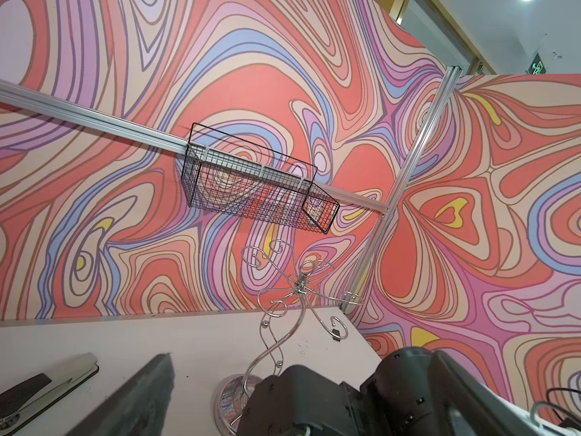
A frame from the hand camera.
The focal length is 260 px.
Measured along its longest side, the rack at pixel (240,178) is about 45.3 centimetres.
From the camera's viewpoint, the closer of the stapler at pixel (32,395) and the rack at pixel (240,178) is the stapler.
